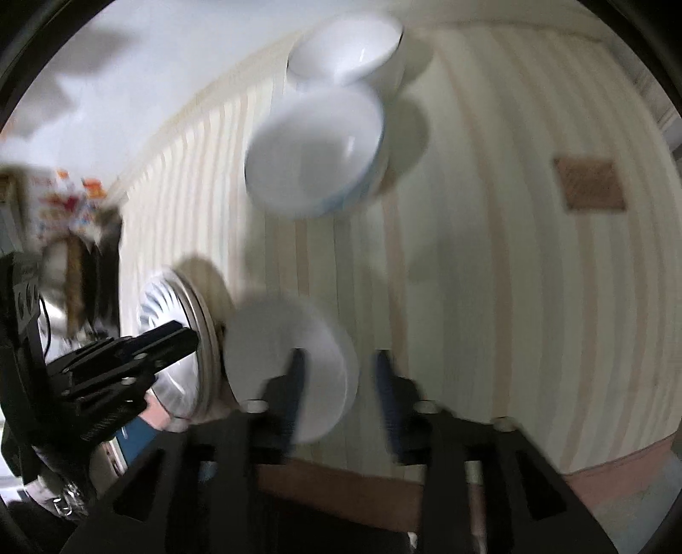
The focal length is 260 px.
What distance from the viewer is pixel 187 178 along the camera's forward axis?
1.097 feet

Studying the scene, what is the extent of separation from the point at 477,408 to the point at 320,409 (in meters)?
0.12

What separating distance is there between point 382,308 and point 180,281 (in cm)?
22.9

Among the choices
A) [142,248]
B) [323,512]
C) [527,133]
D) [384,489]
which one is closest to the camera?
[527,133]

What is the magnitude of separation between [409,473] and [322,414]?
0.386 feet

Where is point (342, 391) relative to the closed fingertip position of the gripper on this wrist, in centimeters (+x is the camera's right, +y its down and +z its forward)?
(0.1, 2.9, 2.9)

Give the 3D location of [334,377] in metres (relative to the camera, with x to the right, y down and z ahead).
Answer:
(-0.003, 0.057, 0.161)

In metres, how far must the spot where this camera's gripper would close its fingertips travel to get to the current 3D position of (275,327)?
0.07

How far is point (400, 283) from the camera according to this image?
0.663 ft

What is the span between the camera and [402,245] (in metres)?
0.20

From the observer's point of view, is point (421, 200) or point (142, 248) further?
point (142, 248)

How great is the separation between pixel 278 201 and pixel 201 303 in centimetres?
15.5

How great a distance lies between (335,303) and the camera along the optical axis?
22.6cm

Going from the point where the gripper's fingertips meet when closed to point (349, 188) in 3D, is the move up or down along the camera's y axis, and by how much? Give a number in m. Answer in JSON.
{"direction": "up", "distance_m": 0.097}

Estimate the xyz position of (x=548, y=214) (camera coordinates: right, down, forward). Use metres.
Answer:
(0.160, -0.057, 0.149)

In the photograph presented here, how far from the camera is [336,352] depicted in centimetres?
16.0

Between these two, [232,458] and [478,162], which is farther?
[478,162]

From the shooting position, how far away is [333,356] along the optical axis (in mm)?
161

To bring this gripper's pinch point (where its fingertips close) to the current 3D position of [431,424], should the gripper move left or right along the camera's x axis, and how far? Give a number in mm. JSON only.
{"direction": "right", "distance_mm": 28}

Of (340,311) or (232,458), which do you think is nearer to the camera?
(232,458)

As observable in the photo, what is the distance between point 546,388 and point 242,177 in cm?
37.1

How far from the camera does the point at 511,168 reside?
0.16 metres

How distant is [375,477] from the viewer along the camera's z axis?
0.21 meters

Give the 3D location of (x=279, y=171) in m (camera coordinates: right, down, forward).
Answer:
(-0.053, -0.102, 0.211)

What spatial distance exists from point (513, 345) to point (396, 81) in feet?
0.81

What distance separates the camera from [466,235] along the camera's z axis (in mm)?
180

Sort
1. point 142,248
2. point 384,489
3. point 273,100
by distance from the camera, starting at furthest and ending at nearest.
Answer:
point 142,248, point 273,100, point 384,489
